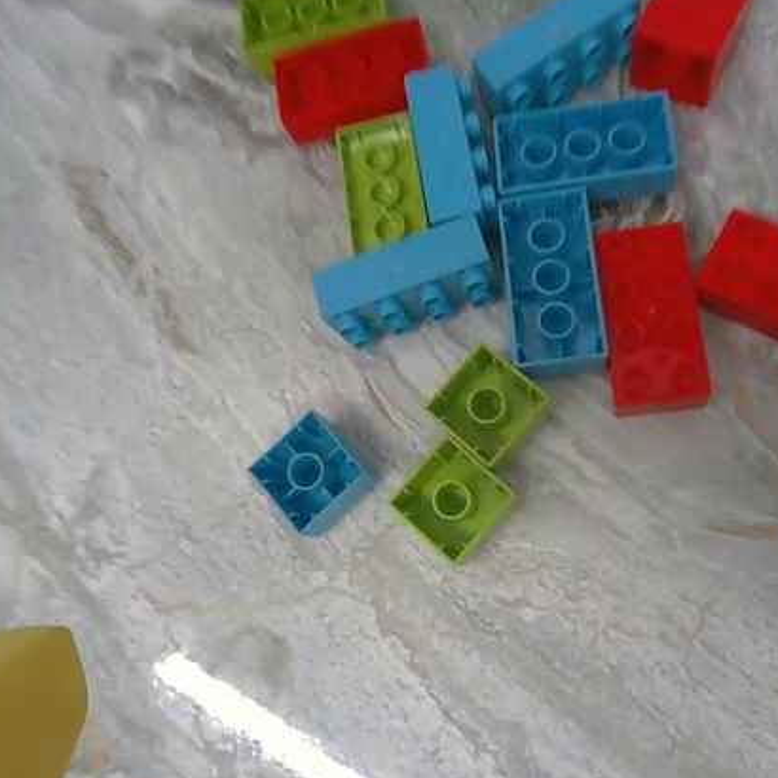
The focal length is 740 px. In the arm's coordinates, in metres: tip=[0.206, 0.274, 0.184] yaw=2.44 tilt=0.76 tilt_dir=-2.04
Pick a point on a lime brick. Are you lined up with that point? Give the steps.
Lime brick: pixel (293, 14)
Where the gripper would land if lowered vertically: (552, 617)
Offset right in the picture ≈ -0.095 m
Offset up in the picture ≈ 0.251 m
Picture right, in the arm's axes = (cos(yaw), sin(yaw)) = (cos(2.44), sin(2.44)) = (-0.764, 0.645)
Picture up, in the arm's axes = (-sin(yaw), cos(yaw)) = (-0.645, -0.764)
Move = offset right * picture right + offset up * picture up = -0.095 * (-0.764, 0.645) + 0.251 * (-0.645, -0.764) = (-0.089, -0.253) m
New position = tip + move = (0.206, 0.274) + (-0.089, -0.253) = (0.117, 0.021) m
Length of the move = sqrt((-0.089)^2 + (-0.253)^2) = 0.268 m
Lined up (within 0.02 m)? 0.268 >= 0.02, so no
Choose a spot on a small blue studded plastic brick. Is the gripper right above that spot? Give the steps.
Small blue studded plastic brick: pixel (310, 473)
Where the gripper would land if lowered vertically: (552, 617)
Offset right in the picture ≈ -0.083 m
Offset up in the picture ≈ 0.052 m
Picture right, in the arm's axes = (cos(yaw), sin(yaw)) = (cos(2.44), sin(2.44)) = (-0.764, 0.645)
Picture up, in the arm's axes = (-sin(yaw), cos(yaw)) = (-0.645, -0.764)
Move = offset right * picture right + offset up * picture up = -0.083 * (-0.764, 0.645) + 0.052 * (-0.645, -0.764) = (0.030, -0.093) m
New position = tip + move = (0.206, 0.274) + (0.030, -0.093) = (0.236, 0.181) m
Length of the move = sqrt(0.030^2 + (-0.093)^2) = 0.098 m
Lined up (within 0.02 m)? 0.098 >= 0.02, so no
